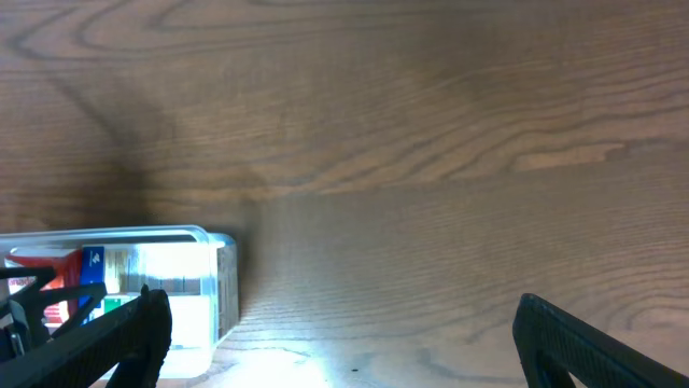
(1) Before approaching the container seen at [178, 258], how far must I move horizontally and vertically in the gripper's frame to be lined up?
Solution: Shift 7.1 in left and 5.9 in down.
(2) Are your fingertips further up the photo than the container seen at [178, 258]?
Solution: No.
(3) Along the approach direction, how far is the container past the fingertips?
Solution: Looks like 9.5 in.
